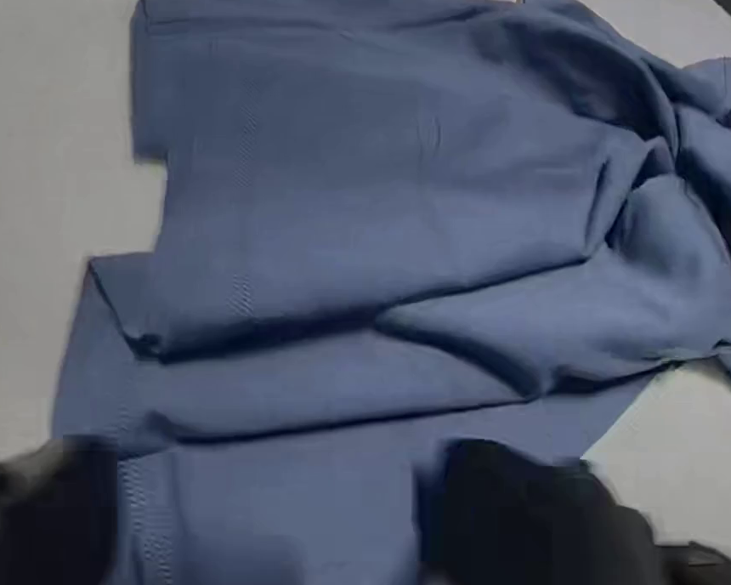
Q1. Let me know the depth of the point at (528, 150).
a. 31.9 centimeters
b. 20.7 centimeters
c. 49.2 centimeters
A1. b

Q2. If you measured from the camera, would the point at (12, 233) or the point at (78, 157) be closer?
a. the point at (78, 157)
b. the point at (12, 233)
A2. b

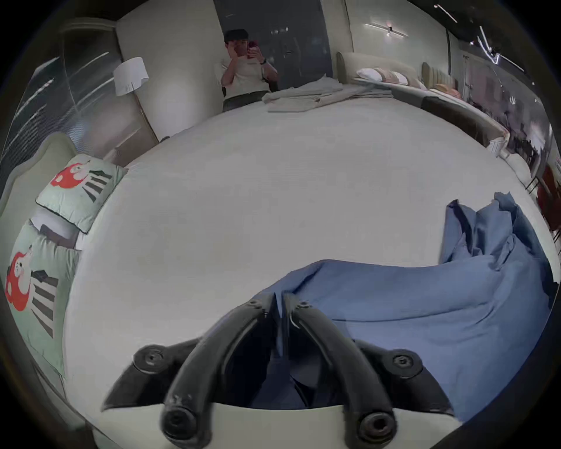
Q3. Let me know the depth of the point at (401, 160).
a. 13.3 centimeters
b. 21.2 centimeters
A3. b

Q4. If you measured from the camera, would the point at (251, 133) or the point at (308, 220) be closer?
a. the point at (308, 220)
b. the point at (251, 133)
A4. a

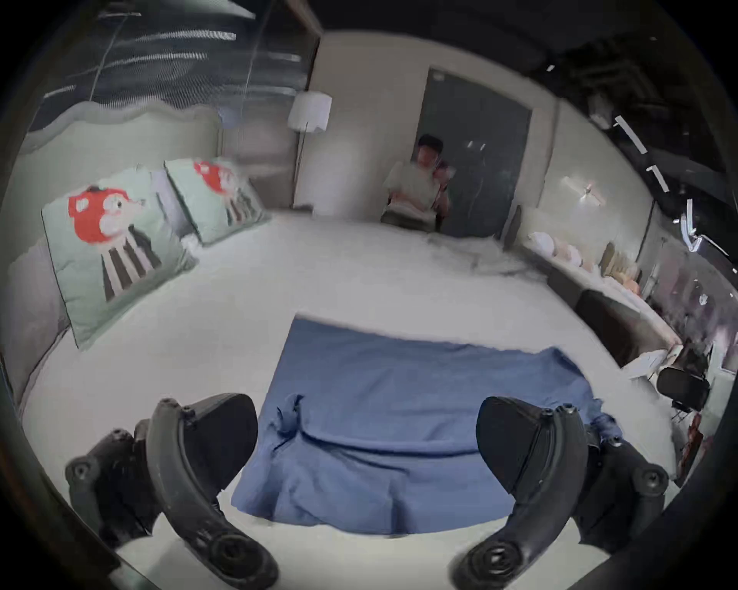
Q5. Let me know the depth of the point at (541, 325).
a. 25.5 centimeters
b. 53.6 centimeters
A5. b

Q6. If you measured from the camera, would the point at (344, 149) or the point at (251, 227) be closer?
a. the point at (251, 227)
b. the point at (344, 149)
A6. a

